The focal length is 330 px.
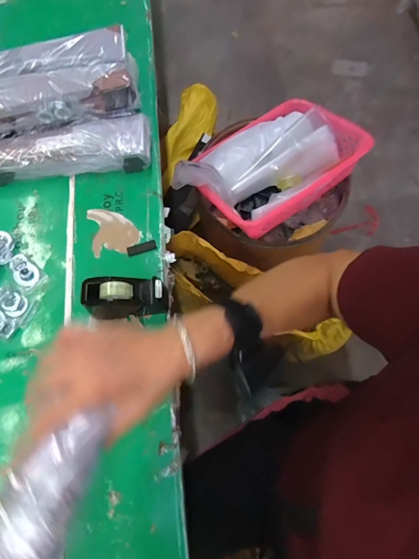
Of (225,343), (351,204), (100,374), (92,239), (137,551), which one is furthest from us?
(351,204)

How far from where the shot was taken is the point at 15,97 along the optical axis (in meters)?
0.53

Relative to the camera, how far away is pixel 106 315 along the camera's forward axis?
49.1 cm

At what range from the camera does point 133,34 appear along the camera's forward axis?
702mm

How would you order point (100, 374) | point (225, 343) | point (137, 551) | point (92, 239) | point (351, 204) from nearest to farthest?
point (100, 374), point (225, 343), point (137, 551), point (92, 239), point (351, 204)

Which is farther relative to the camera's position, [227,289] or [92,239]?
[227,289]

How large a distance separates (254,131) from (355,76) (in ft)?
3.18

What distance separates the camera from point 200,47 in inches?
58.59

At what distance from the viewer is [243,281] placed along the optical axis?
77.7 cm

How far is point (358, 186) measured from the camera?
1.24 meters

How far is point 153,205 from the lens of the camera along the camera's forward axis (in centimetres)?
56.9

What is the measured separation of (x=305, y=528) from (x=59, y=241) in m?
0.52

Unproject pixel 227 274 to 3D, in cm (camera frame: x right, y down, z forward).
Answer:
(4.2, -1.3, 78.6)

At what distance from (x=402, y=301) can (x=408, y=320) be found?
0.062ft

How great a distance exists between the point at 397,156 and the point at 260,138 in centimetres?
81.7

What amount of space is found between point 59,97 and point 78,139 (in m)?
0.07

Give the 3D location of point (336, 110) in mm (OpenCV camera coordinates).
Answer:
(605, -802, 1572)

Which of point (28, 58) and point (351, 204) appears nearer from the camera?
point (28, 58)

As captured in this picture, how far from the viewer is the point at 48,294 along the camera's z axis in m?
0.52

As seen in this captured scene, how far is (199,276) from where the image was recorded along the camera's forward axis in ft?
3.11

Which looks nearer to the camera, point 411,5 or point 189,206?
point 189,206

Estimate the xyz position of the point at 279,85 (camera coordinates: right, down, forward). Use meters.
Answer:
(0.265, -0.737, 1.257)

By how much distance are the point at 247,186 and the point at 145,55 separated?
0.34m
